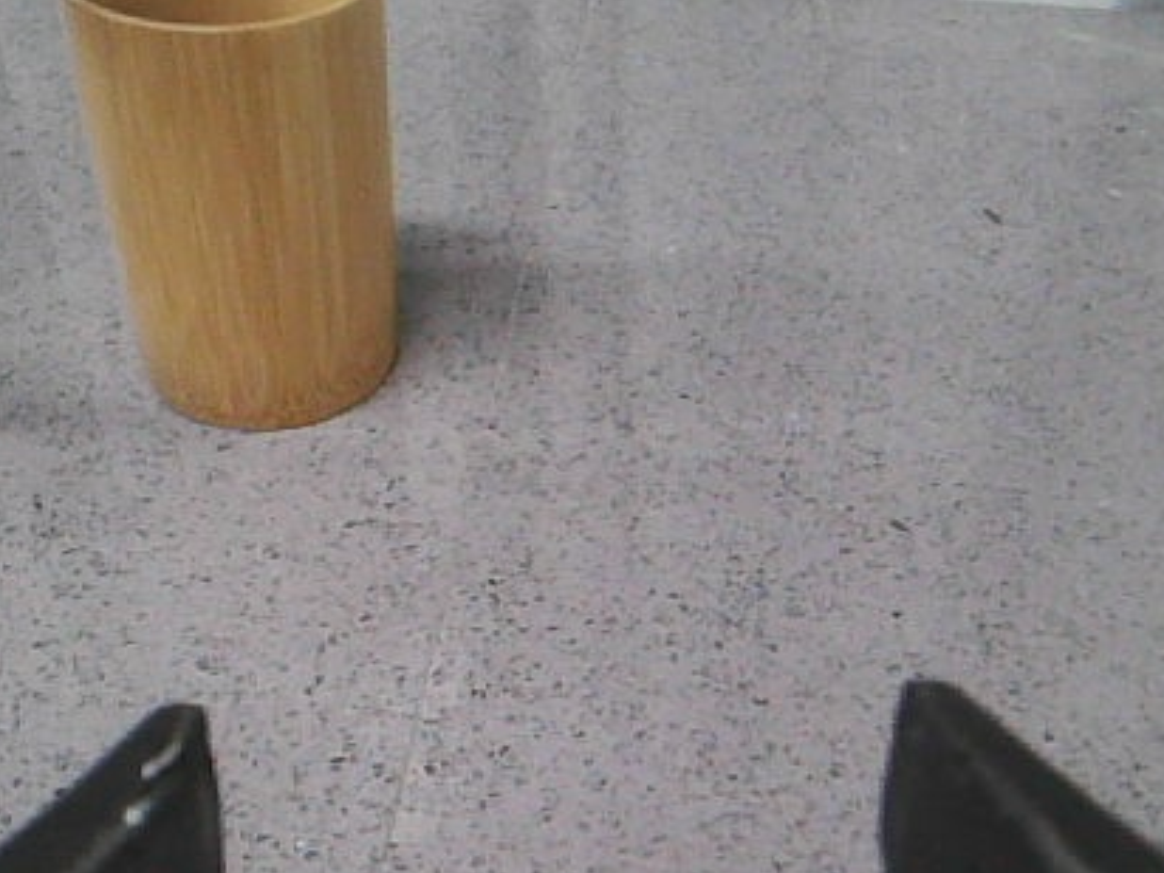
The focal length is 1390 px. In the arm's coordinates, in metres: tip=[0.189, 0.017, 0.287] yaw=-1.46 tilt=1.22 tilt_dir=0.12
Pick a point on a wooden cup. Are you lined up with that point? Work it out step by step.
Wooden cup: pixel (207, 210)
Where the gripper would land, going straight down: below the image
Error right in the image ≈ -0.090 m
Error up in the image ≈ 0.224 m
Image right, in the arm's axes = (cos(yaw), sin(yaw)) = (cos(-1.46), sin(-1.46)) = (0.111, -0.994)
Image up, in the arm's axes = (-sin(yaw), cos(yaw)) = (0.994, 0.111)
Move = error right * image right + error up * image up = -0.090 * (0.111, -0.994) + 0.224 * (0.994, 0.111) = (0.213, 0.114) m
Target = tip + move = (0.189, 0.017) + (0.213, 0.114) = (0.402, 0.131) m
Length of the move = sqrt(0.213^2 + 0.114^2) = 0.242 m
Lined up (within 0.02 m)? 0.242 >= 0.02, so no
